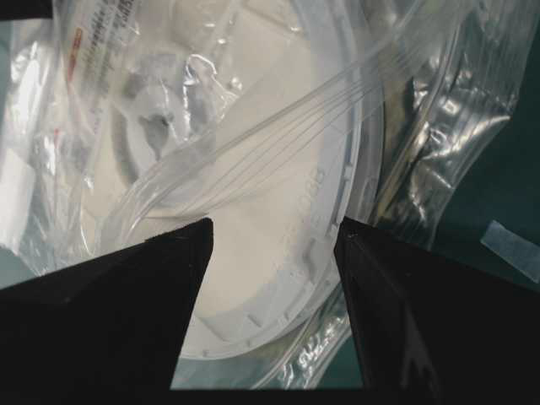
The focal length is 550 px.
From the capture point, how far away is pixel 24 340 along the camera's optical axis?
8.1cm

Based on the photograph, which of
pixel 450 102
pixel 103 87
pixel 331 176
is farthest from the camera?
pixel 103 87

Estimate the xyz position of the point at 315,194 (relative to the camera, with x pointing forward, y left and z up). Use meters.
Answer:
(0.167, -0.015, 0.005)

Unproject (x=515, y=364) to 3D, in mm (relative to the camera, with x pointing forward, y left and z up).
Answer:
(76, -35, -22)

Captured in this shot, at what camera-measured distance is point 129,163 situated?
219 millimetres

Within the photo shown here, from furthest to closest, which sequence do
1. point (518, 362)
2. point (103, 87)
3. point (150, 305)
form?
point (103, 87)
point (150, 305)
point (518, 362)

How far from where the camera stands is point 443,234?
0.481 ft

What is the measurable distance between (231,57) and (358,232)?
8.2 cm

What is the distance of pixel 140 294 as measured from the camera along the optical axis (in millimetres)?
107

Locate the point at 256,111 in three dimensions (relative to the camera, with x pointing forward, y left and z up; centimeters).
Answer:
(17.7, 0.3, 3.2)

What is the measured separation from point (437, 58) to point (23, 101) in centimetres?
20.0

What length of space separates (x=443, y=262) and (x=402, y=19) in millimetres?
72

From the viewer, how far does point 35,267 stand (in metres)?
0.280

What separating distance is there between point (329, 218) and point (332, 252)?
11mm

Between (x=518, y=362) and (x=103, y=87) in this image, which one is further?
(x=103, y=87)

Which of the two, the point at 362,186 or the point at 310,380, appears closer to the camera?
the point at 362,186

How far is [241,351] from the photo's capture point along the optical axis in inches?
7.76

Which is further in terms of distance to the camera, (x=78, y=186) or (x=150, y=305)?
(x=78, y=186)

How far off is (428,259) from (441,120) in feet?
0.167

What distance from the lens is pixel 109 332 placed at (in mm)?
93

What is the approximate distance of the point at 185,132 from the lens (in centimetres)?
19.7

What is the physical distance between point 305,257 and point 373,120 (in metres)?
0.048

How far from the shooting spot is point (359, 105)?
15.5 centimetres
